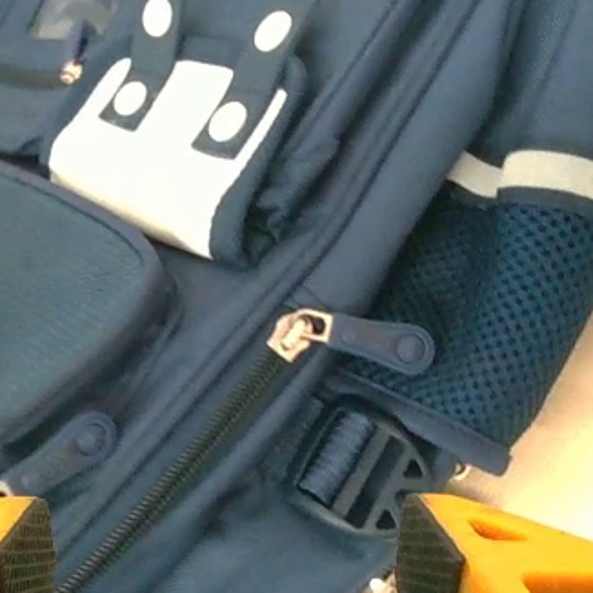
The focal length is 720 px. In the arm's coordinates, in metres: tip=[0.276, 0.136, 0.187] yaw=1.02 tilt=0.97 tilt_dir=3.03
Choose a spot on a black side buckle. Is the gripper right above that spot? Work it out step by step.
Black side buckle: at (362, 466)
Going straight down, the gripper lands at: (517, 542)
Error right in the picture ≈ -0.021 m
Error up in the picture ≈ 0.017 m
Picture right, in the arm's axes = (cos(yaw), sin(yaw)) = (cos(1.02), sin(1.02)) = (0.523, 0.852)
Picture up, in the arm's axes = (-sin(yaw), cos(yaw)) = (-0.852, 0.523)
Move = error right · picture right + error up · picture up = -0.021 · (0.523, 0.852) + 0.017 · (-0.852, 0.523) = (-0.025, -0.009) m
Goal = tip + move = (0.276, 0.136) + (-0.025, -0.009) = (0.251, 0.127) m
Length of the move = √((-0.025)² + (-0.009)²) = 0.027 m
Lined up (within 0.02 m)? 0.027 ≥ 0.02, so no
